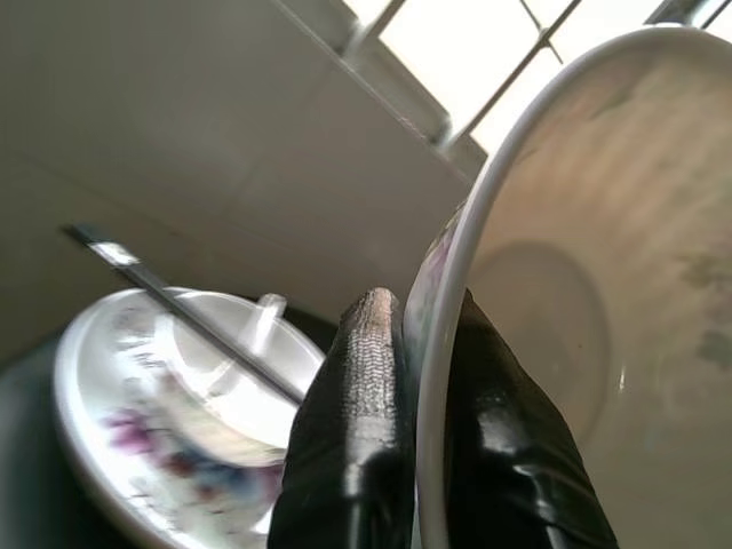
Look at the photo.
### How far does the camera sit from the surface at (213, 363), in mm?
~288mm.

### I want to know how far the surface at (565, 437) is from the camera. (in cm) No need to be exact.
~6cm.

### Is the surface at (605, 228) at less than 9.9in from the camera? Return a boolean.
True

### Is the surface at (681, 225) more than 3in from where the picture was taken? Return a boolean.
True

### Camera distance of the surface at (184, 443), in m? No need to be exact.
~0.25m.

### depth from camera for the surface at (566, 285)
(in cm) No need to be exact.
~14cm.

